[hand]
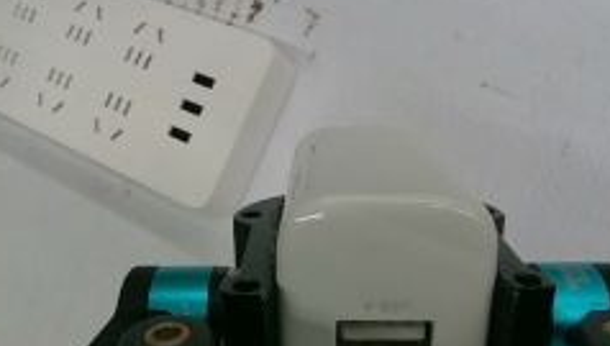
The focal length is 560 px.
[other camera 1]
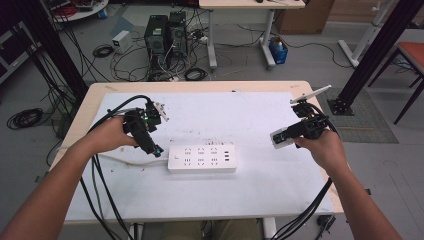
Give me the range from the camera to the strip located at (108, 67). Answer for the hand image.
28.7 cm
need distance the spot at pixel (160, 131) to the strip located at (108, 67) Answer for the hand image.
4.8 cm
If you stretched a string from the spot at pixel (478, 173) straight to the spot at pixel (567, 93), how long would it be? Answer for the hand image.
5.1 cm
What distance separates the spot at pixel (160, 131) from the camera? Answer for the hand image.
27.0 cm
